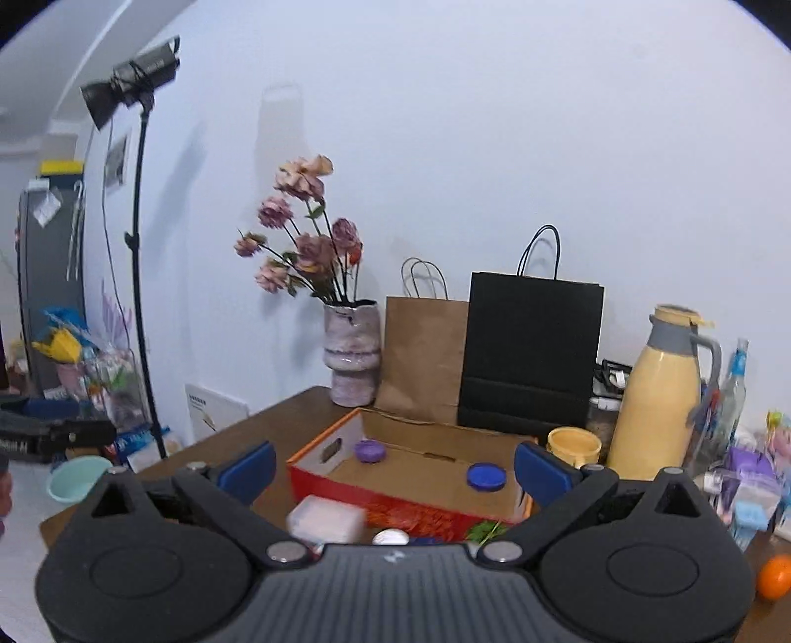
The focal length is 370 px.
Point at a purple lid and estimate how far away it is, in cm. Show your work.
Pixel: (370, 451)
Endpoints: (353, 451), (385, 451)
Apparent size = 385 − 353 = 32 px
Actual size ≈ 5.6 cm
Distance from the camera = focal length × actual size / apparent size = 370 × 5.6 / 32 = 64.8 cm
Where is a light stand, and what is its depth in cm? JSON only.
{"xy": [137, 279], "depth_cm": 83.2}
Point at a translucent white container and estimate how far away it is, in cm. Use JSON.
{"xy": [324, 522], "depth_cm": 41.6}
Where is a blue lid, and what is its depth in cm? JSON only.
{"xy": [486, 476], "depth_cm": 56.2}
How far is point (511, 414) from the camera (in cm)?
67.5
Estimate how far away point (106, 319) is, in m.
1.737
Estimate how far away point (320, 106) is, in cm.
82.2
